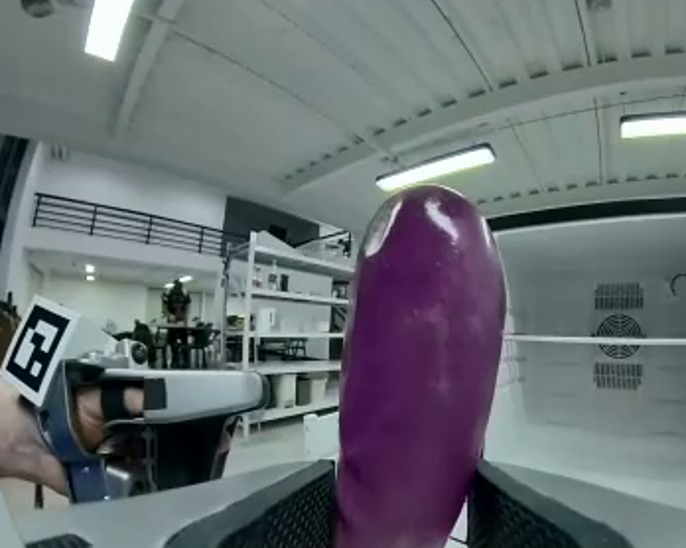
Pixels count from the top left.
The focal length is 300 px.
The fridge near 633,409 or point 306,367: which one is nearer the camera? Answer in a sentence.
Depth-wise, of the fridge near 633,409 and point 306,367, the nearer is the fridge near 633,409.
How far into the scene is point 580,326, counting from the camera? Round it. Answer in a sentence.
Point 580,326 is at a depth of 17 in.
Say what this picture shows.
A glossy purple eggplant is held upright between gripper jaws in a large indoor room, with a hand holding another gripper device on the left.
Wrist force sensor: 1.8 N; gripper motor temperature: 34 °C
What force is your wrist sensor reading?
My wrist force sensor reads 1.8 N.
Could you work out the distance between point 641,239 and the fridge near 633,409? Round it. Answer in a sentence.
From point 641,239 to the fridge near 633,409 it is 12 in.
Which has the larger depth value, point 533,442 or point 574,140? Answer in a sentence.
Out of point 533,442 and point 574,140, the one further from the camera is point 574,140.
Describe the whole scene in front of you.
You are in a large, bright room with a high white ceiling, long light fixtures and a railed upper level at the back. White shelving units stand in the background, and a white compartment with a round vent is on the right. On the left, a hand is in a gripper device with a black and white marker on it.
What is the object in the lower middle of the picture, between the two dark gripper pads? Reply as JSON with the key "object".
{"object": "eggplant"}
